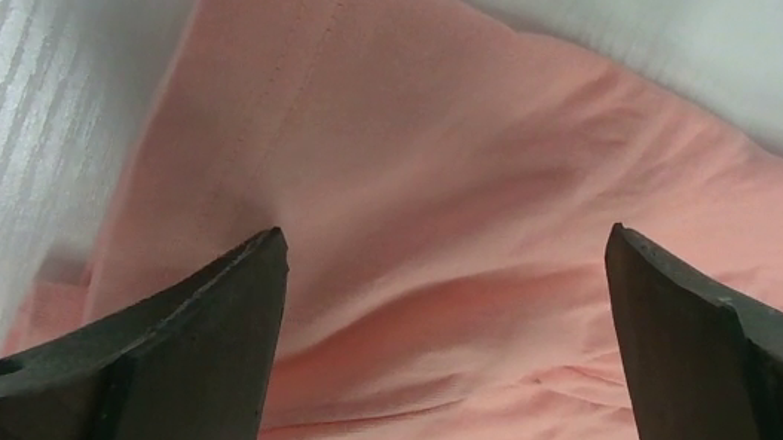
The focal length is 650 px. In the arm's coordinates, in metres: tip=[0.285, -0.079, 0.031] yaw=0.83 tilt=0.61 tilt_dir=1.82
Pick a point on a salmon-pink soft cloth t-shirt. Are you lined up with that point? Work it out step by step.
Salmon-pink soft cloth t-shirt: at (443, 144)
Where the gripper would land if it went straight down: (416, 205)
Gap right in the image ≈ 0.007 m
Gap up in the image ≈ 0.016 m
Image right, in the arm's axes = (cos(yaw), sin(yaw)) = (cos(0.83), sin(0.83)) = (0.675, 0.738)
Image up, in the arm's axes = (-sin(yaw), cos(yaw)) = (-0.738, 0.675)
Move = gap right × image right + gap up × image up = 0.007 × (0.675, 0.738) + 0.016 × (-0.738, 0.675) = (-0.007, 0.016) m
Target = tip + move = (0.285, -0.079) + (-0.007, 0.016) = (0.278, -0.063) m
Length of the move = √((-0.007)² + 0.016²) = 0.017 m
Lined up (within 0.02 m)? 0.017 < 0.02, so yes
